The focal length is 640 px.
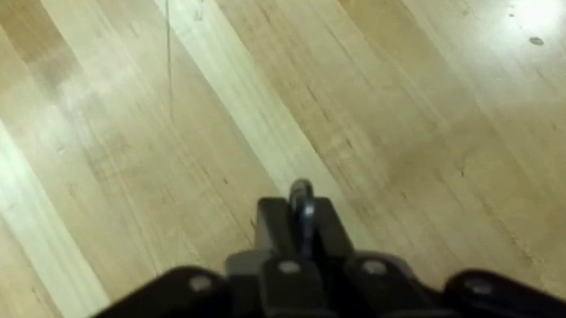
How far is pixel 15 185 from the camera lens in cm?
32.5

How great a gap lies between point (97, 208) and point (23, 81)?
0.08 meters

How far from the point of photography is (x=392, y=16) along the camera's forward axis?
0.34 metres

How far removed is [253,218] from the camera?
0.33 meters

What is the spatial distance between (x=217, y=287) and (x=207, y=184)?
21.2 cm

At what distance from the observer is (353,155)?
0.33 meters

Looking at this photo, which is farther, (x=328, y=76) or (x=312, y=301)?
(x=328, y=76)

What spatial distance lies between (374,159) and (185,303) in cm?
23.3

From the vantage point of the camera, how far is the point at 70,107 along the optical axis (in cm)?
33.0

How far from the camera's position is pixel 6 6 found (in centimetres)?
33.7

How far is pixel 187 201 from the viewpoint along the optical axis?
0.33 m

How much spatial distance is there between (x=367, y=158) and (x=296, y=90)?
5.0 cm

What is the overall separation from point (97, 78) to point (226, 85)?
0.229ft

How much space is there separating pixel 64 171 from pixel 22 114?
40 millimetres

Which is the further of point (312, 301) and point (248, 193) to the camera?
point (248, 193)

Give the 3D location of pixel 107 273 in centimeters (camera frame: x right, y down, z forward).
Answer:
(-9.2, 6.0, 32.2)

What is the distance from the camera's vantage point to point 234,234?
0.33 meters

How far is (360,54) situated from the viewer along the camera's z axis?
1.113 feet

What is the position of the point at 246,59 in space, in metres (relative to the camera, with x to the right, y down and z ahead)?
(-0.020, -0.053, 0.338)

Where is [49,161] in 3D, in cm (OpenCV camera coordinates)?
(-12.4, 0.1, 32.6)
